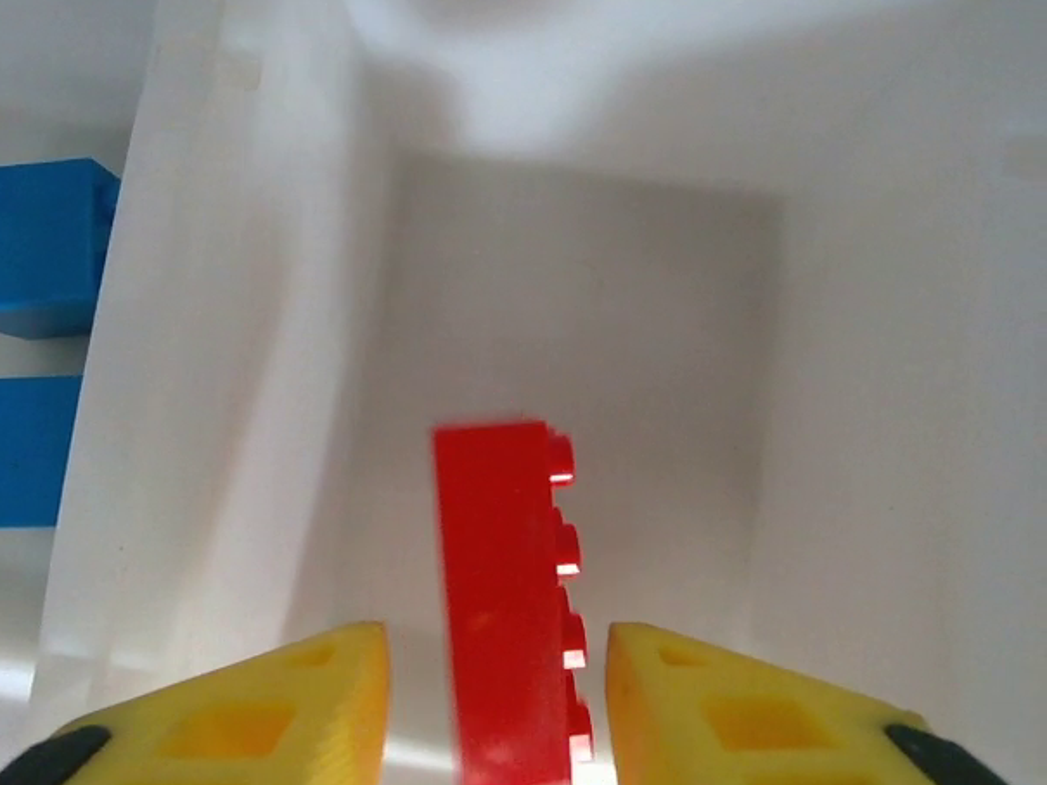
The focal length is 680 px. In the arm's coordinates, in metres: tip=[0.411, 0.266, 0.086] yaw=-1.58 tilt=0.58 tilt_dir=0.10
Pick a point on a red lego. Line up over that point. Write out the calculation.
Red lego: pixel (502, 602)
Going straight down, the gripper lands at: (498, 656)
Error right in the image ≈ 0.001 m
Error up in the image ≈ 0.007 m
Image right, in the arm's axes = (cos(yaw), sin(yaw)) = (cos(-1.58), sin(-1.58)) = (-0.009, -1.000)
Image up, in the arm's axes = (-sin(yaw), cos(yaw)) = (1.000, -0.009)
Move = error right * image right + error up * image up = 0.001 * (-0.009, -1.000) + 0.007 * (1.000, -0.009) = (0.007, -0.001) m
Target = tip + move = (0.411, 0.266) + (0.007, -0.001) = (0.418, 0.265) m
Length of the move = sqrt(0.007^2 + (-0.001)^2) = 0.007 m
Lined up to begin with (within 0.02 m)? 0.007 < 0.02, so yes
